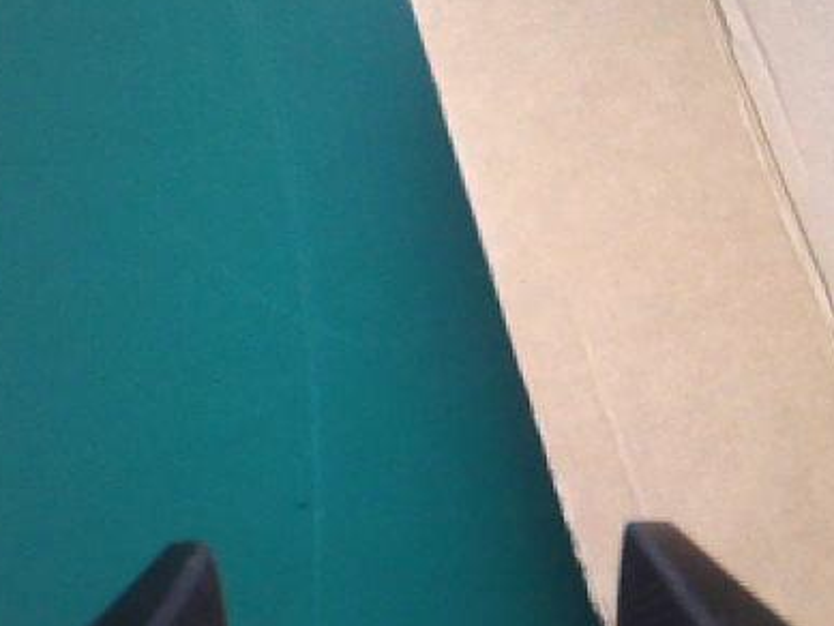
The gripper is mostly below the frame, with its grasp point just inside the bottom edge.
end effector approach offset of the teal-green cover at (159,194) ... 31cm
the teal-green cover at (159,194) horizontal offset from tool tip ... left by 10cm
